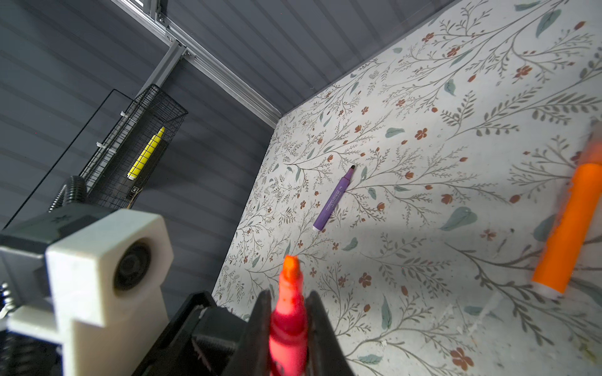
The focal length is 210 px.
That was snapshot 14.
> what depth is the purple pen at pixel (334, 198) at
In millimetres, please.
Approx. 357 mm.
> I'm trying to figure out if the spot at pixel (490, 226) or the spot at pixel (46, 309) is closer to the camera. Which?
The spot at pixel (46, 309).
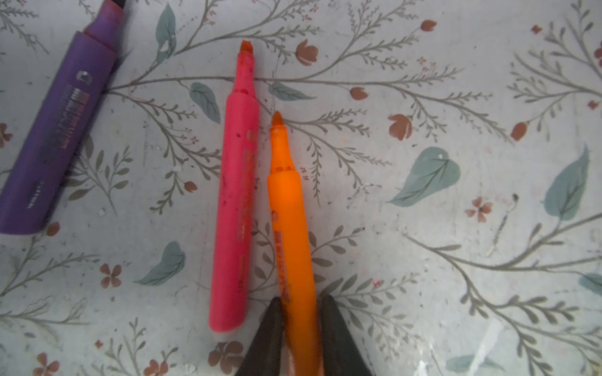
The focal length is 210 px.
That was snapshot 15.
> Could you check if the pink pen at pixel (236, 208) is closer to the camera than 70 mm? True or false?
False.
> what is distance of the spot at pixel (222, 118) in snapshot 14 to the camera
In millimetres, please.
Approx. 714 mm.
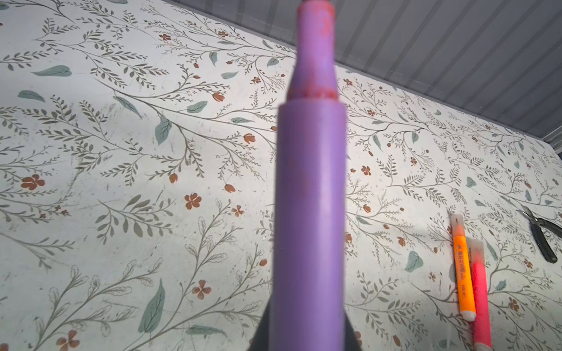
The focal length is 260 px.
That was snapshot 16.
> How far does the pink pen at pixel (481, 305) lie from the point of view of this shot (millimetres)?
Approx. 299 mm.
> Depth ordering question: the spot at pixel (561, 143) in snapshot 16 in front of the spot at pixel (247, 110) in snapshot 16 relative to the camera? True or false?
False.
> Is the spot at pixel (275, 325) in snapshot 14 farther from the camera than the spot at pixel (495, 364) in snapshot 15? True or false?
False.
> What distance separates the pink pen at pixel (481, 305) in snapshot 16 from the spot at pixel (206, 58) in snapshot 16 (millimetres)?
Approx. 468 mm.
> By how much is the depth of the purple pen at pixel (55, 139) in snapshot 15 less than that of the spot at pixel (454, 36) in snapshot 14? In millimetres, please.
223 mm.
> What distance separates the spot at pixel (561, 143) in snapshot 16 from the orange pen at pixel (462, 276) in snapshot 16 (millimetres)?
Approx. 669 mm.
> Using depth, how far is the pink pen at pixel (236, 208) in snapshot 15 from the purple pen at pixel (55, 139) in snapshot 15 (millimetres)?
Approx. 92 mm.
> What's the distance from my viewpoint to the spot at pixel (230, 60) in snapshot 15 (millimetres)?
Approx. 105 mm.
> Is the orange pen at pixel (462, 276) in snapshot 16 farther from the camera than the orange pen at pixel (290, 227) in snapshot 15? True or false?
True.
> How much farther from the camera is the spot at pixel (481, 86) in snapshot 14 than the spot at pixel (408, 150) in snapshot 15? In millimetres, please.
158 mm.
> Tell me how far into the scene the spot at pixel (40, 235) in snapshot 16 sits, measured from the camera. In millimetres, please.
Approx. 228 mm.
